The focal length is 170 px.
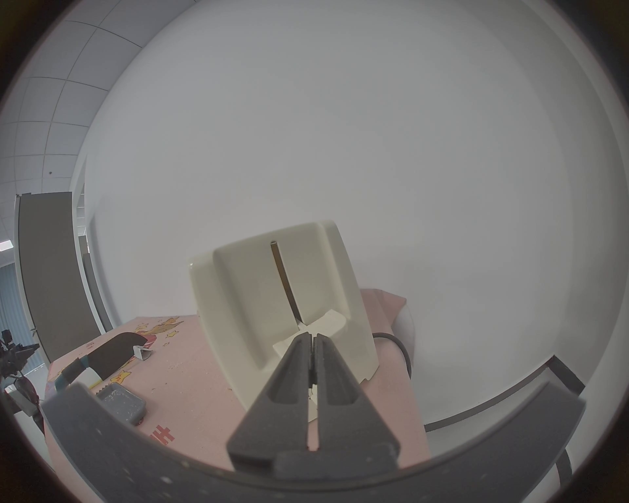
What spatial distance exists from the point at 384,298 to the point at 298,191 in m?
0.303

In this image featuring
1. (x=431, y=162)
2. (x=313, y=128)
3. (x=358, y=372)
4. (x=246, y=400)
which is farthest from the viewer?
(x=313, y=128)

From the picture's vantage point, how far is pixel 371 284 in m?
0.366

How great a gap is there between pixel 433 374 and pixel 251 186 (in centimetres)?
70.4

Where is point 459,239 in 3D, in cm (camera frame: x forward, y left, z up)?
(29.7, -31.5, 2.6)

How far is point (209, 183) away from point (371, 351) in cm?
51.9

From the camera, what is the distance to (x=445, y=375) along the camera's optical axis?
0.341 metres

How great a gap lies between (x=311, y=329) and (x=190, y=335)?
41.8 centimetres

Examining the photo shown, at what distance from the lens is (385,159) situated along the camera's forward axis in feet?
1.020

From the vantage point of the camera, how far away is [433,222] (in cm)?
30.8

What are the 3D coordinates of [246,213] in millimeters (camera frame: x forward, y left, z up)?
(396, 165, 93)

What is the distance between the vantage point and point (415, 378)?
14.43 inches

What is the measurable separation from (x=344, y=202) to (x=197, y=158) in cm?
44.8

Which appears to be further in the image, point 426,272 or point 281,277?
point 426,272

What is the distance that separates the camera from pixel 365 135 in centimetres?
31.2

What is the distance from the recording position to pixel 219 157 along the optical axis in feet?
1.278

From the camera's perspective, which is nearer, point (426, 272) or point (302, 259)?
point (302, 259)

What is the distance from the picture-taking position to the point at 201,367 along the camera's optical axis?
21.0 centimetres

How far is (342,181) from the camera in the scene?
33.8 centimetres

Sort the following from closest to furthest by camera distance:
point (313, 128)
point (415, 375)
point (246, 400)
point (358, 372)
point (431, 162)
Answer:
point (246, 400), point (358, 372), point (431, 162), point (313, 128), point (415, 375)

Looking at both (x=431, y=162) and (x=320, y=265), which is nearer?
(x=320, y=265)

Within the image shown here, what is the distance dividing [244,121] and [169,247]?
46.8 centimetres

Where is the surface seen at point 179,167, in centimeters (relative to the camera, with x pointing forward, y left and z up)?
(42.1, 42.8, 26.7)
